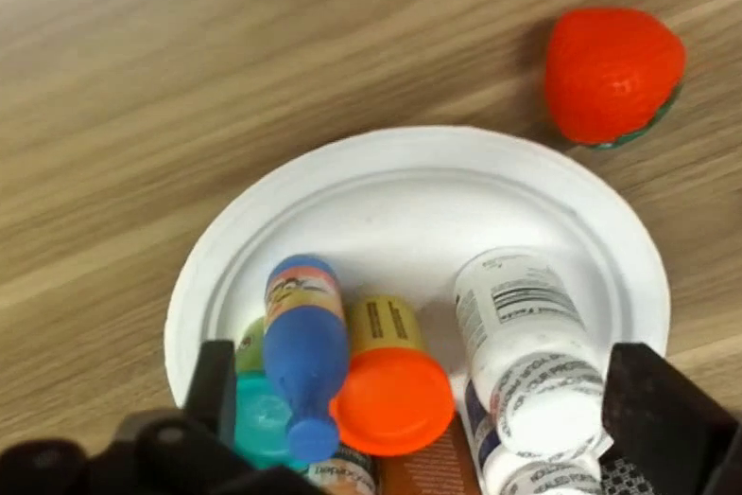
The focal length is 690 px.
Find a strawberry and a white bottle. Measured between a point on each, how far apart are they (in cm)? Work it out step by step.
Strawberry: pixel (614, 54), depth: about 22.2 cm
White bottle: pixel (530, 352), depth: about 24.3 cm
Difference in the image plane: about 10.0 cm
Depth difference = 24.3 - 22.2 = 2.1 cm
Distance = sqrt(difference in the image plane^2 + depth difference^2) = sqrt(10.0^2 + 2.1^2) = 10.2 cm
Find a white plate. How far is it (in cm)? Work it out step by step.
Position in the image: (400, 201)
Edge pixels: (178, 277), (646, 230)
Size in the image = sqrt((646 - 178)^2 + (277 - 230)^2) = 470 px
Actual size: about 18.9 cm
Depth = focal length * actual size / size in the image = 690 * 18.9 / 470 = 27.7 cm
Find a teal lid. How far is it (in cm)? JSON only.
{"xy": [262, 409], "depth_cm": 27.1}
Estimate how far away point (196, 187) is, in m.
0.290
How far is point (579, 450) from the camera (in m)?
0.245
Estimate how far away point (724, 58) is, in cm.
25.9
